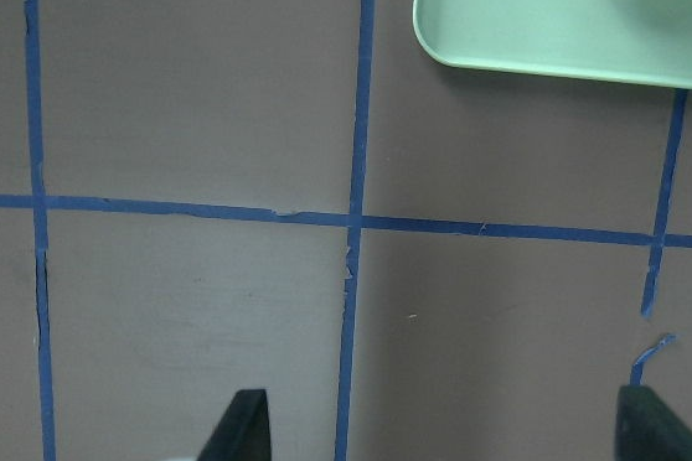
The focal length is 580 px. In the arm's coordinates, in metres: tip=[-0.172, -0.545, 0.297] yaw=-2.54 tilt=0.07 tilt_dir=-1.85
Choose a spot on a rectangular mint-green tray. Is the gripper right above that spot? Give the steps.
Rectangular mint-green tray: at (572, 22)
Going straight down, the gripper lands at: (403, 251)
Gap right in the image ~ 0.125 m
Gap up in the image ~ 0.166 m
Image right, in the arm's axes = (cos(yaw), sin(yaw)) = (cos(-2.54), sin(-2.54)) = (-0.824, -0.566)
Image up, in the arm's axes = (-sin(yaw), cos(yaw)) = (0.566, -0.824)
Move = gap right * image right + gap up * image up = 0.125 * (-0.824, -0.566) + 0.166 * (0.566, -0.824) = (-0.009, -0.208) m
Goal = tip + move = (-0.172, -0.545) + (-0.009, -0.208) = (-0.181, -0.753) m
Distance to move = sqrt((-0.009)**2 + (-0.208)**2) = 0.208 m
Lined up (within 0.02 m)? 0.208 >= 0.02, so no
